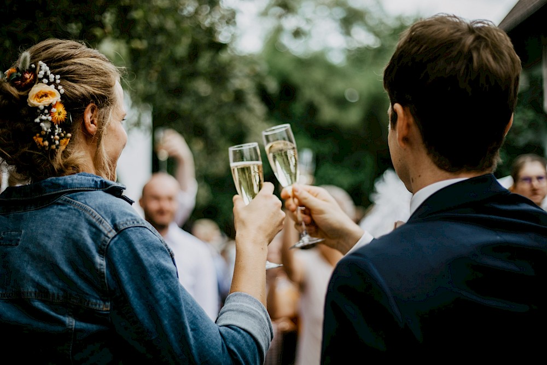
Query: Edge to edge, how wide is the champagne flute at 248,175?
[A] 8 cm
[B] 3 cm
[C] 6 cm
[D] 4 cm
Result: C
Query: how long is the champagne flute at 248,175 actually, not in the image
[A] 25 cm
[B] 97 cm
[C] 49 cm
Result: A
Query: Compare the depth of the grey sleeve cuff and the champagne flute at 248,175. Which is farther?
[A] the grey sleeve cuff
[B] the champagne flute
Result: B
Query: Please give distance of the grey sleeve cuff at 248,317 from the champagne flute at 248,175.
[A] 18 cm
[B] 39 cm
Result: B
